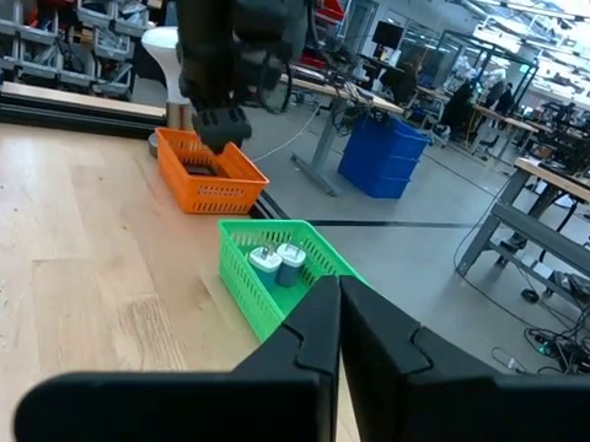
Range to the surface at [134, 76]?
~2.12 m.

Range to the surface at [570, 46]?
~4.36 m.

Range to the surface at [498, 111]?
~4.89 m.

